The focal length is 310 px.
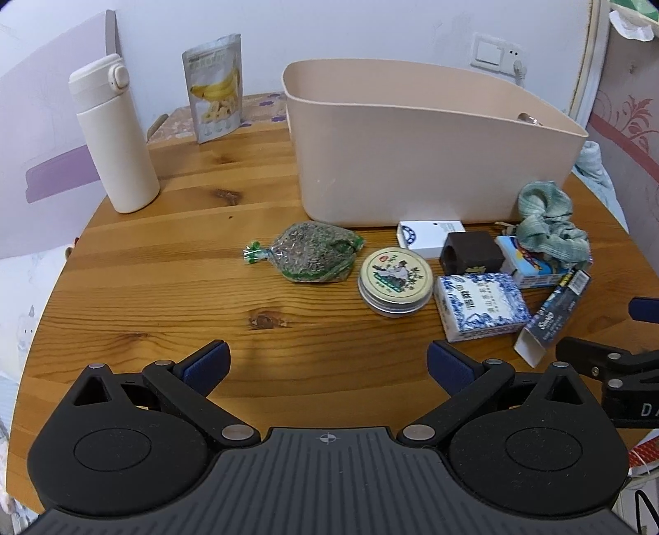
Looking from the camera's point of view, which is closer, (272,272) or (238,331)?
(238,331)

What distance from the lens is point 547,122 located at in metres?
0.260

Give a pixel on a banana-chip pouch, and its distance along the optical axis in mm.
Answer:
(214,88), 364 mm

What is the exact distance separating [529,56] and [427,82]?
20.28 inches

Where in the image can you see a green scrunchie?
[548,229]

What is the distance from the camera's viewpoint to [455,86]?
13.07 inches

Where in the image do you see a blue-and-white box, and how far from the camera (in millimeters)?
(480, 307), 186 millimeters

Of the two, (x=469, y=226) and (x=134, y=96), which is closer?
(x=469, y=226)

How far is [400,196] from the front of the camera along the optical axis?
231 mm

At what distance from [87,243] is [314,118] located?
0.929 ft

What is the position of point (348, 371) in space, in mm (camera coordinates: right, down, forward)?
(12, 63, 183)

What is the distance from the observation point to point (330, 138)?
19.1cm

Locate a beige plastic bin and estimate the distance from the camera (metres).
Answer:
(412,164), 0.207 metres

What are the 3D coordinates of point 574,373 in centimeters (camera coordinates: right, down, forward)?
(8.0, 3.4, 7.2)

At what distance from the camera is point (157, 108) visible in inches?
21.36

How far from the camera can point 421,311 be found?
212 millimetres

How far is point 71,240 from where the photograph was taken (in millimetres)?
591

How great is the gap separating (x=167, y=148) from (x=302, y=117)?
335 mm

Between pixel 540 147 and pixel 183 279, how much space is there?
31.4 cm

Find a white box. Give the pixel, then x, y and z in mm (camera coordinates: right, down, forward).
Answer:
[428,236], at (82, -27, 241)

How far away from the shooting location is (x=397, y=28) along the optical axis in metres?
0.484

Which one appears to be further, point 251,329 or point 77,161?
point 77,161

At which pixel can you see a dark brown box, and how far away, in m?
(471, 250), 0.210 m
